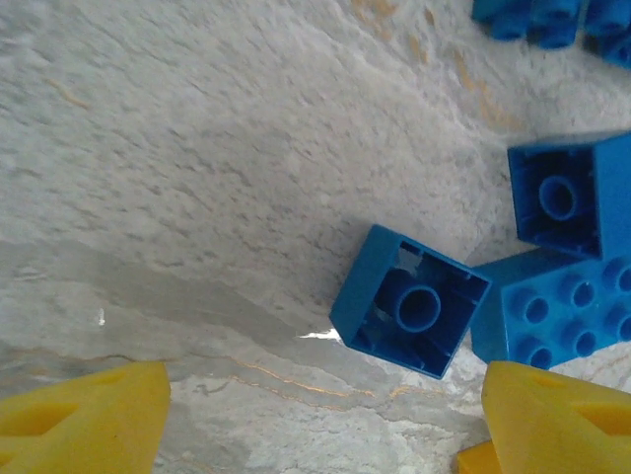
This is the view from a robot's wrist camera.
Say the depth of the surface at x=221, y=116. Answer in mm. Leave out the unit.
102

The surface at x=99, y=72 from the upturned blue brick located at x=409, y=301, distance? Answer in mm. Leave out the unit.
101

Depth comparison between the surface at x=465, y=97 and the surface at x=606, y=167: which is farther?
surface at x=465, y=97

